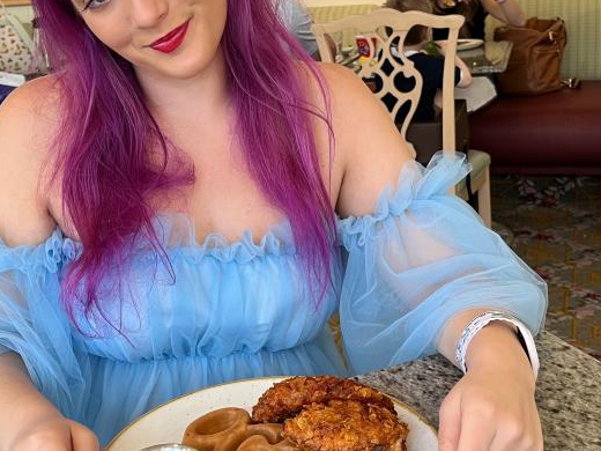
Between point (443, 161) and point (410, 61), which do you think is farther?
point (410, 61)

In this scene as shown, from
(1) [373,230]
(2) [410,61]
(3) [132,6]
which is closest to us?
(3) [132,6]

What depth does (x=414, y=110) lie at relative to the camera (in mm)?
3086

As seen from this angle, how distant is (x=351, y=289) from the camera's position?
122 centimetres

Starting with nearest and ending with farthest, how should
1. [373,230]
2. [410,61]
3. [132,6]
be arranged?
[132,6], [373,230], [410,61]

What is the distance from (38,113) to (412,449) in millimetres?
741

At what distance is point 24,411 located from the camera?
863mm

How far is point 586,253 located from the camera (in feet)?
12.0

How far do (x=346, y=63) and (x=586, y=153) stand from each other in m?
1.47

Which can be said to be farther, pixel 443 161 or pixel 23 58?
pixel 23 58

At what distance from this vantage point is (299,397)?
2.55 feet

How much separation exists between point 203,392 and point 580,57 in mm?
4445

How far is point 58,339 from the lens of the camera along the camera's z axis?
1.12 meters

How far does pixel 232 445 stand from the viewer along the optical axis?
74 cm

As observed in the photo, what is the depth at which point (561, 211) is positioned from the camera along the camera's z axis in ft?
14.0

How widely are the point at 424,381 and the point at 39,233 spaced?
573 mm

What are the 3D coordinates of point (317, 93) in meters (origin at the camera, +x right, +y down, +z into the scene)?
(0.02, -0.20, 1.25)

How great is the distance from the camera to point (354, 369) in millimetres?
1252

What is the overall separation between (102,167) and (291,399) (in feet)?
1.69

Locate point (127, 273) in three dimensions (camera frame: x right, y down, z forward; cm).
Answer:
(-24, 7, 113)

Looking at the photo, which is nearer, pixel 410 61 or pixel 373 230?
pixel 373 230

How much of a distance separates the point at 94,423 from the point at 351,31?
3.93m

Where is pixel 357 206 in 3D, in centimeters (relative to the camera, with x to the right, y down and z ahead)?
(8, -3, 123)
